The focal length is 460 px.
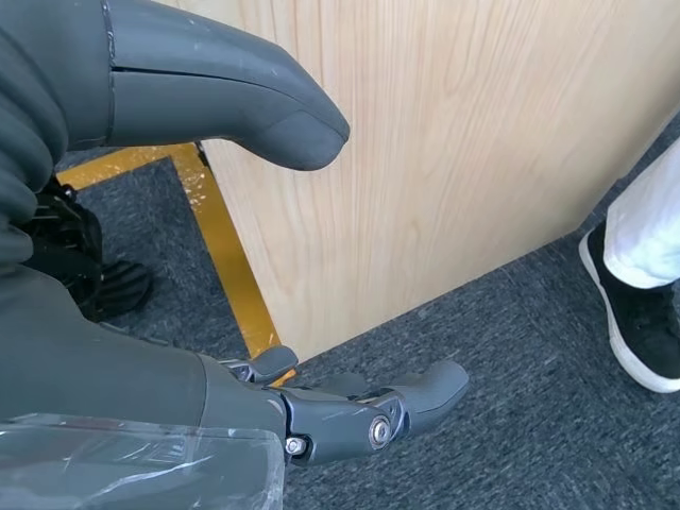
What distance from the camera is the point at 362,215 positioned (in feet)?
1.54

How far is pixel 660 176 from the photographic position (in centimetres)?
57.2

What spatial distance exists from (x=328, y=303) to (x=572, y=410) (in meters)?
0.46

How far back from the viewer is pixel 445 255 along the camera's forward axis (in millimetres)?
678

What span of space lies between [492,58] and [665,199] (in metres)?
0.36

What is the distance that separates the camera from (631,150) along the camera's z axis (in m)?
0.67

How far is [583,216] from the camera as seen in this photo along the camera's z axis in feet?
2.77

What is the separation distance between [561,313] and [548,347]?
0.07 m

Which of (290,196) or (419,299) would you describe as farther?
(419,299)

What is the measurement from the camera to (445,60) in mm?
339

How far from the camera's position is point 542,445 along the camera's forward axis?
71.5 centimetres

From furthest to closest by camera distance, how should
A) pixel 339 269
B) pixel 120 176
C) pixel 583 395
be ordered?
pixel 120 176
pixel 583 395
pixel 339 269

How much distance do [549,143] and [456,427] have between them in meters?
0.46

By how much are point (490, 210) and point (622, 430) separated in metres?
0.44

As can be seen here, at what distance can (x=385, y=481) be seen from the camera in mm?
699

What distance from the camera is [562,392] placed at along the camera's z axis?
2.475 ft

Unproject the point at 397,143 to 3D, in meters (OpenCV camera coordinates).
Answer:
(0.050, -0.096, 0.397)

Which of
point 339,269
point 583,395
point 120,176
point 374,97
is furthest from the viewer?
point 120,176

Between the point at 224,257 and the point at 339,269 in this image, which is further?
the point at 224,257

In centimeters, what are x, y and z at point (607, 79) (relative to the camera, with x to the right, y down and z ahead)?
(27.6, -18.1, 46.7)

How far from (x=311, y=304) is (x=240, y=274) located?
331mm

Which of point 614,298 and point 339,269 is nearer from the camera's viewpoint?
point 339,269

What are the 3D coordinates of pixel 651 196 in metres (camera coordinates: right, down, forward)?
(0.404, -0.076, 0.584)
